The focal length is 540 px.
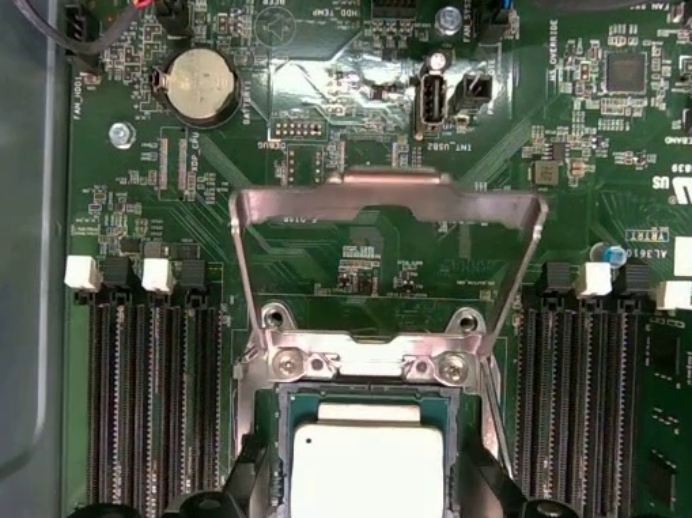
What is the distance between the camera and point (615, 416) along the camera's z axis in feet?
0.51

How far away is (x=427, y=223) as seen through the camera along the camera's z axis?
0.16 meters

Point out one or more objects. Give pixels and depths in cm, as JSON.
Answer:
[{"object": "cpu", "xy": [370, 505], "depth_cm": 15.1}, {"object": "motherboard", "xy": [350, 109], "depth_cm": 16.1}, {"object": "socket", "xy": [373, 401], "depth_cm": 15.3}]

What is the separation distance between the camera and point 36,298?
14.9cm

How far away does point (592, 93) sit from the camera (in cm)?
16.1

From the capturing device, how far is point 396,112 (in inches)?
6.33

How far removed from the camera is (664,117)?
0.16 meters

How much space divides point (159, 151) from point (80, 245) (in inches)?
1.46

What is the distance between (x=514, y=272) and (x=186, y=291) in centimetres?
9.5

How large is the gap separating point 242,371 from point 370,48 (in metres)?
0.10

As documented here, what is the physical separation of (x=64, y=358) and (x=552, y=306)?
14.3 cm

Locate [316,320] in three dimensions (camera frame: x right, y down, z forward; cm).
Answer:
(-0.9, 1.8, 16.0)

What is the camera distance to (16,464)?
14.1cm

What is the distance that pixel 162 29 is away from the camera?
0.16m

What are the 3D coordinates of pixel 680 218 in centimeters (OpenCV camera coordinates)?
(9.9, -1.2, 16.1)
